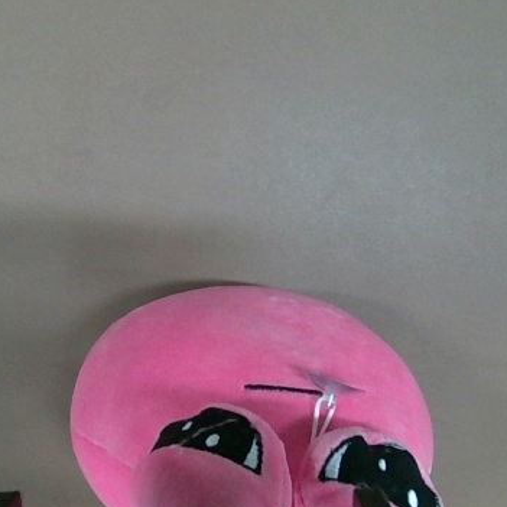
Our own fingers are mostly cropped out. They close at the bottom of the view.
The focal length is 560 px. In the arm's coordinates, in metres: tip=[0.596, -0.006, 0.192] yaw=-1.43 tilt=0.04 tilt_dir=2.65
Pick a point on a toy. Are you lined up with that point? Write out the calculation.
Toy: pixel (237, 406)
Going straight down, the gripper lands at: (191, 483)
Gap right in the picture ≈ 0.015 m
Gap up in the picture ≈ 0.009 m
Picture right, in the arm's axes = (cos(yaw), sin(yaw)) = (cos(-1.43), sin(-1.43)) = (0.140, -0.990)
Picture up, in the arm's axes = (-sin(yaw), cos(yaw)) = (0.990, 0.140)
Move = gap right × picture right + gap up × picture up = 0.015 × (0.140, -0.990) + 0.009 × (0.990, 0.140) = (0.011, -0.014) m
Target = tip + move = (0.596, -0.006) + (0.011, -0.014) = (0.607, -0.020) m
Distance to move = √(0.011² + (-0.014)²) = 0.018 m
Lined up (within 0.02 m)? 0.018 < 0.02, so yes
